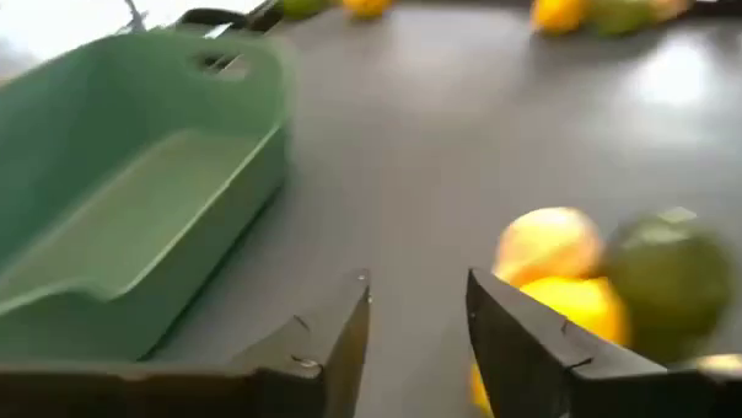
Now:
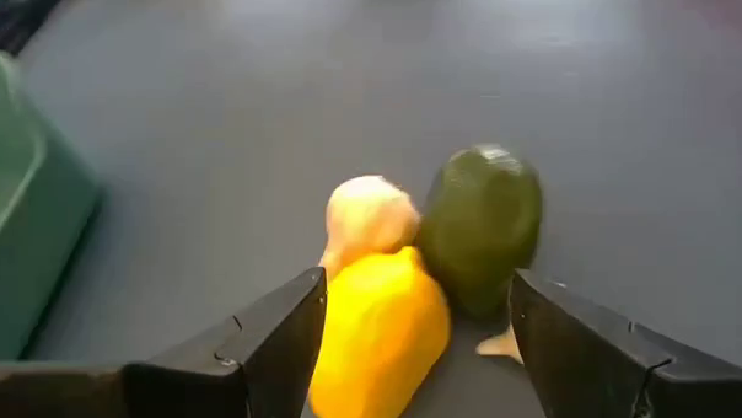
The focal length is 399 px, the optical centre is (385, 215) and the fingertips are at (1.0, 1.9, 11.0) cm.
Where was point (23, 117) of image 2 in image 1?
[277, 98]
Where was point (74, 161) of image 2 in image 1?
[287, 140]
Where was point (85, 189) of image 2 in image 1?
[283, 166]
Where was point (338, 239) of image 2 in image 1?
[520, 256]
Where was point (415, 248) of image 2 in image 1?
[608, 280]
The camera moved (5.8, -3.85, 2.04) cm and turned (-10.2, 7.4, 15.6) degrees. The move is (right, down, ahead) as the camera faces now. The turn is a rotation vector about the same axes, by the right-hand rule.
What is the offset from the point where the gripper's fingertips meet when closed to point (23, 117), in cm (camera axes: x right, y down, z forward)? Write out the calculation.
Same point in image 1: (277, 98)
Lens distortion: small
Corrected for the turn = (277, 98) rotated by (10.2, -7.4, -15.6) degrees = (169, 54)
Shift in x = 169 - 23 = 146 px
Pixels from centre = 169 - 385 = -216 px
Depth = (focal length · move right - pixels from centre · move ahead) / shift = (399 · 5.8 - (-216) · 2.04) / 146 = (2314.2 - (-440.64)) / 146 = 2754.84 / 146 = 18.9 cm
Right of the camera ≈ -17.4 cm
Down from the camera ≈ -4.7 cm
Offset = (right, down, depth) - fingertips = (-17.4, -4.7, 18.9) - (1.0, 1.9, 11.0) = (-18.4, -6.6, 7.9) cm
Is that point where the fingertips would close? no
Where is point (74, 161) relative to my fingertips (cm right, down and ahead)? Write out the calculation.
Same point in image 1: (287, 140)
Lens distortion: small
Corrected for the turn = (287, 140) rotated by (10.2, -7.4, -15.6) degrees = (196, 99)
Shift in x = 196 - 74 = 122 px
Pixels from centre = 196 - 385 = -189 px
Depth = (focal length · move right - pixels from centre · move ahead) / shift = (399 · 5.8 - (-189) · 2.04) / 122 = (2314.2 - (-385.56)) / 122 = 2699.76 / 122 = 22.1 cm
Right of the camera ≈ -17.5 cm
Down from the camera ≈ -3.0 cm
Offset = (right, down, depth) - fingertips = (-17.5, -3.0, 22.1) - (1.0, 1.9, 11.0) = (-18.5, -4.9, 11.1) cm
Is that point where the fingertips would close? no
